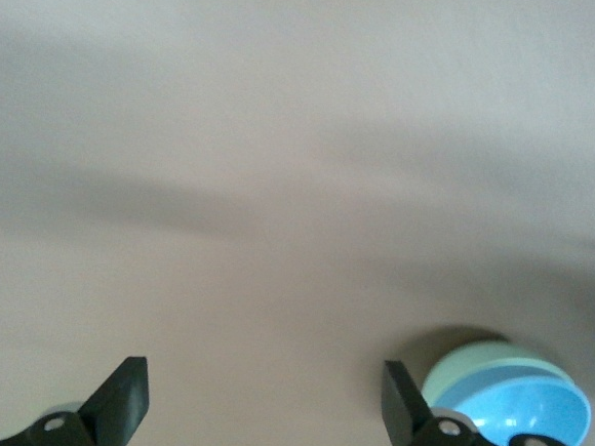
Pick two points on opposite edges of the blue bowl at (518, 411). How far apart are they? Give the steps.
Physical span: about 12.1 cm
Edges: (434, 404), (590, 409)
Span in pixels = sqrt((590 - 434)^2 + (409 - 404)^2) = 156 px
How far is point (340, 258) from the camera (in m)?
0.339
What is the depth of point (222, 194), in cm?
31.6
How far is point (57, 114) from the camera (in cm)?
29.2
